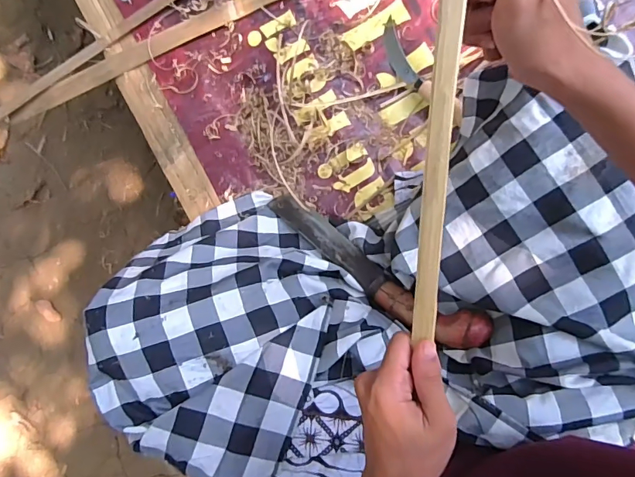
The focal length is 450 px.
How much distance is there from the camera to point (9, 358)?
121.2cm

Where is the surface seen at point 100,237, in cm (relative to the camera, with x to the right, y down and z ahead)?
(-57.7, -0.3, 118.5)

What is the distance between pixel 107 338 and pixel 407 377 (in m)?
0.346

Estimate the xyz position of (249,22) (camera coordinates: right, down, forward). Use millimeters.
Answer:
(-102, -324, 668)

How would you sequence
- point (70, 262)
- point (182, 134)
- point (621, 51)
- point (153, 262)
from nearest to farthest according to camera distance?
point (621, 51) → point (153, 262) → point (182, 134) → point (70, 262)

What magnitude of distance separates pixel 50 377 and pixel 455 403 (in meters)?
1.164

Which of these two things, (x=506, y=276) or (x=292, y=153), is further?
(x=292, y=153)

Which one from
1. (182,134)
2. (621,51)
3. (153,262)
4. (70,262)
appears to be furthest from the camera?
(70,262)

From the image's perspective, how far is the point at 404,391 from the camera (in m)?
0.307

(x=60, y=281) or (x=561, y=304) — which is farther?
(x=60, y=281)

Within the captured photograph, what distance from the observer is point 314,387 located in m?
0.507

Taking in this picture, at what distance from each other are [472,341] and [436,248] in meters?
0.234

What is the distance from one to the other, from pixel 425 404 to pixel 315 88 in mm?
480

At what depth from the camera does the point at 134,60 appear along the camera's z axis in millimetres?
703

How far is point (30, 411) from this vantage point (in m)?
1.198

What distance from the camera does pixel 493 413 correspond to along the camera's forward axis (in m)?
0.415

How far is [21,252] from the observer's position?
1220mm

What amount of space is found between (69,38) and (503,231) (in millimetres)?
1280

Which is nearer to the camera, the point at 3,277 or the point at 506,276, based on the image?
the point at 506,276

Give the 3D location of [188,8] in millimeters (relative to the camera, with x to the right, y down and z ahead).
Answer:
(-198, -352, 684)

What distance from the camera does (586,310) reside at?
437 mm

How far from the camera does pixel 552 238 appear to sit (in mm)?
450

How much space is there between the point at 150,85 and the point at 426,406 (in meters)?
0.627
